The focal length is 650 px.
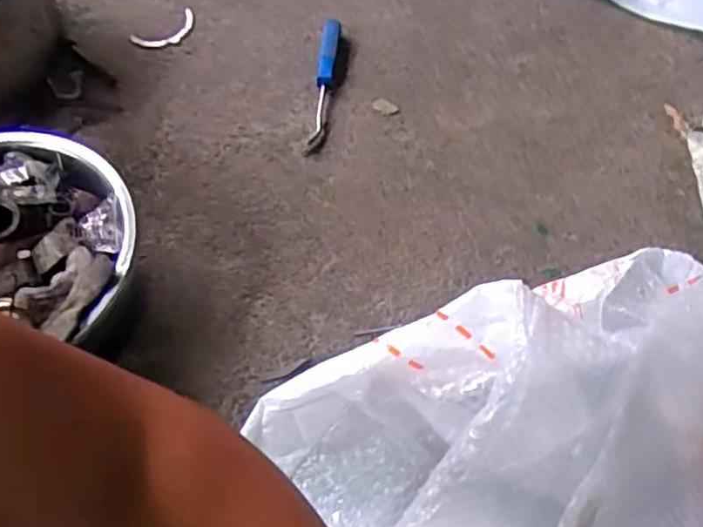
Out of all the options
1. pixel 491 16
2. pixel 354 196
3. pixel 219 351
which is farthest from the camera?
pixel 491 16

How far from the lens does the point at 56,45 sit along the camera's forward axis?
839mm

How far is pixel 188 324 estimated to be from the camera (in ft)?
2.14

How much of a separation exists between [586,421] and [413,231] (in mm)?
292

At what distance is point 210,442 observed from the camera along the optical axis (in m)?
0.31

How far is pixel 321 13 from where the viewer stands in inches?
33.89

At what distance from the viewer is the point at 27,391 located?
0.27 m

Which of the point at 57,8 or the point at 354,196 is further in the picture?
the point at 57,8

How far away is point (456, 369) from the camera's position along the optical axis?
52.7cm

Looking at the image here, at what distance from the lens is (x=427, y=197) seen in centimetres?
72.4

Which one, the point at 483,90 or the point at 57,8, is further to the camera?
the point at 57,8

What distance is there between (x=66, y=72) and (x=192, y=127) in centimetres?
17.3

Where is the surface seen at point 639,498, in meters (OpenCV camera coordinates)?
(0.229, 0.187, 0.501)

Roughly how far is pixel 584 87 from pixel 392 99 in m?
0.23

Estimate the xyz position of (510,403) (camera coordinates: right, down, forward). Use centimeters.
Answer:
(11.4, 10.0, 45.5)

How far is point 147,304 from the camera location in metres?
0.67

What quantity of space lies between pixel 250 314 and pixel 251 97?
30.0cm

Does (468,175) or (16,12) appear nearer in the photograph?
(468,175)

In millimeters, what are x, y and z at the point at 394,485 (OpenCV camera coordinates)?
(37, 195, 561)

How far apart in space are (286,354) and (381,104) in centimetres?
33.1

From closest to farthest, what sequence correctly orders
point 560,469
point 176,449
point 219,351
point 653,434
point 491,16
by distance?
point 176,449 → point 560,469 → point 653,434 → point 219,351 → point 491,16

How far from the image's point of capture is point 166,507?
28.7 centimetres

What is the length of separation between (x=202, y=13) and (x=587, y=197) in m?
0.57
